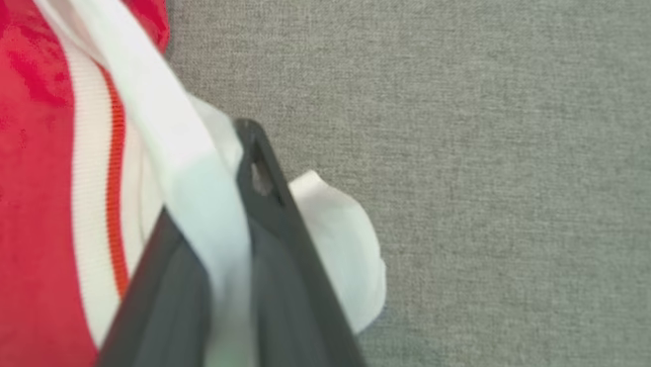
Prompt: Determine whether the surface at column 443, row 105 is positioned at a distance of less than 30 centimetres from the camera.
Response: Yep.

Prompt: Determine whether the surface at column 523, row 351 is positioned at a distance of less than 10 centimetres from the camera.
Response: Nope.

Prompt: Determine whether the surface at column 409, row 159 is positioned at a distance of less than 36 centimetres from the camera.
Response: Yep.

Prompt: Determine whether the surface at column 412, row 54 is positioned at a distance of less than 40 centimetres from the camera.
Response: Yep.

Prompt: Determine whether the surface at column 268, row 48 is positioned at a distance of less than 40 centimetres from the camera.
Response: Yep.

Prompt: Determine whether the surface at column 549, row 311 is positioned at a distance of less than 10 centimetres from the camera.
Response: Nope.

